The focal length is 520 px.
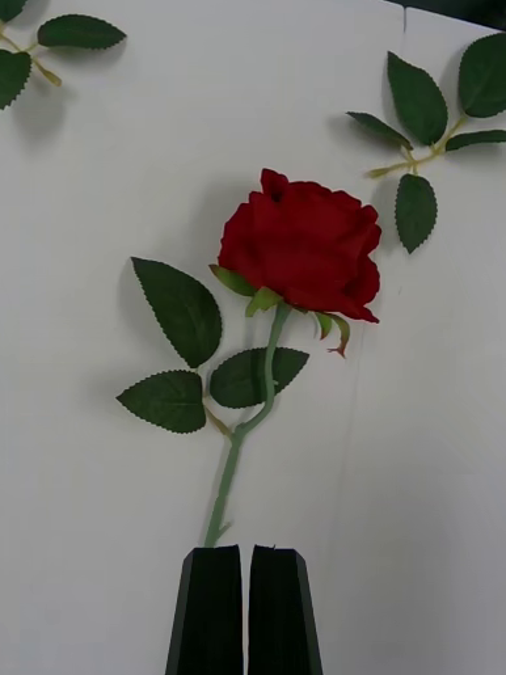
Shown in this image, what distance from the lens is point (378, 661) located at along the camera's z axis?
13.38 inches

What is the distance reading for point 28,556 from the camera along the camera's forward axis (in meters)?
0.29

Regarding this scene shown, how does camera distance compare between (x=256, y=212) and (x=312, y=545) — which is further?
(x=312, y=545)

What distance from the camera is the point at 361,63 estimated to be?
0.30m

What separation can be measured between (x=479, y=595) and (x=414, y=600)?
0.05m

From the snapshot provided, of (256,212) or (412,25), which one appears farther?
(412,25)

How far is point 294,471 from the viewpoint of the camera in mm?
316

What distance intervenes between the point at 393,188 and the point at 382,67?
0.241ft

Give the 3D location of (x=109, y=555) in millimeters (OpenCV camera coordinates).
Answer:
(-82, 125, 301)

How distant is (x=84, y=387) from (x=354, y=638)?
0.761 ft

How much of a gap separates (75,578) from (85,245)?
18.9cm

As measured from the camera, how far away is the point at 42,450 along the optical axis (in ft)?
0.94

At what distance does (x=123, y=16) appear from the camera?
272 mm

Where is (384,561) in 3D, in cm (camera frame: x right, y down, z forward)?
(8.3, 14.2, 33.3)

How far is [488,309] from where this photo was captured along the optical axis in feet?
1.08

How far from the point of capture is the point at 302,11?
290 mm

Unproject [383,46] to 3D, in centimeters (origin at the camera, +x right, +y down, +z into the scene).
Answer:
(7.9, -17.7, 30.1)

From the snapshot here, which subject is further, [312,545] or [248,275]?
[312,545]

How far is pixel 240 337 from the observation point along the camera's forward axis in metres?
0.30

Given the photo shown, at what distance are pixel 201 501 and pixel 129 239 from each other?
0.16 m

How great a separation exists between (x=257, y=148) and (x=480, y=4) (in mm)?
1099
